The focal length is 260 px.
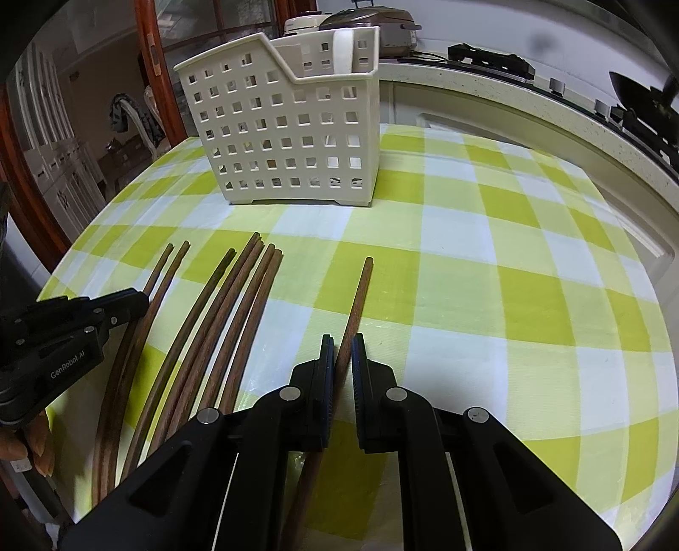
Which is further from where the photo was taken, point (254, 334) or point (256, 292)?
point (256, 292)

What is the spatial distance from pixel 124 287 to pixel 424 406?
0.829 ft

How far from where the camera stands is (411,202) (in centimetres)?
21.1

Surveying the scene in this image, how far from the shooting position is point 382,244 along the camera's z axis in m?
0.181

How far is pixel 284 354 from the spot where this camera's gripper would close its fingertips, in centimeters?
3.2

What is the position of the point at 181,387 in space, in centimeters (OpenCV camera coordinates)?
(-9.1, 6.1, 12.1)

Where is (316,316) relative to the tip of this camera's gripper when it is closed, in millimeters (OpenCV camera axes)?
(-15, -16, 19)

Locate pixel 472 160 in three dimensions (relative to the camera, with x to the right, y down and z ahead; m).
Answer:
(0.158, -0.146, 0.265)

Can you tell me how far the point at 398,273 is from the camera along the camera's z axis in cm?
16.3

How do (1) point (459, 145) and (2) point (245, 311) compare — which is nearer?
(2) point (245, 311)

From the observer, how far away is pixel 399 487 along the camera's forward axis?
0.286ft

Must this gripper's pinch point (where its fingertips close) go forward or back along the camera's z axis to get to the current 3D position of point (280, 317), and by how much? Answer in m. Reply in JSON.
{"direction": "forward", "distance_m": 0.021}

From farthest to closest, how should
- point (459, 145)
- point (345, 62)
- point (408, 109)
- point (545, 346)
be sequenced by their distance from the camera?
1. point (408, 109)
2. point (459, 145)
3. point (345, 62)
4. point (545, 346)

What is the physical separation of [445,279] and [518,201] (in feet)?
0.472

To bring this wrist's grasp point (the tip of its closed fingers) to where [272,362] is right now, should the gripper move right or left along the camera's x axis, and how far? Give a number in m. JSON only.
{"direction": "left", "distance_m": 0.038}

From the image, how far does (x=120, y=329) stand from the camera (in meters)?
0.150

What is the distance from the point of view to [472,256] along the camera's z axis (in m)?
0.167

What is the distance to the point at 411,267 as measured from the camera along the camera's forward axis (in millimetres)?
165

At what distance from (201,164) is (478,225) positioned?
38.2 centimetres

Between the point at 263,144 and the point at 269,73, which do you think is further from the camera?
the point at 263,144

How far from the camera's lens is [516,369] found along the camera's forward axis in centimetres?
11.4

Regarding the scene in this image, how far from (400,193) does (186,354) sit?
209mm

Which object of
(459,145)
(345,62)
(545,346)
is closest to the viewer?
(545,346)

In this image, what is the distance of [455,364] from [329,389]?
0.240ft

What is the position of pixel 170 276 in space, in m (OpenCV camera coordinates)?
(-0.138, -0.003, 0.180)

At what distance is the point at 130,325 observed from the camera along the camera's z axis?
0.151m

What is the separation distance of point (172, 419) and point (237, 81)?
22.1cm
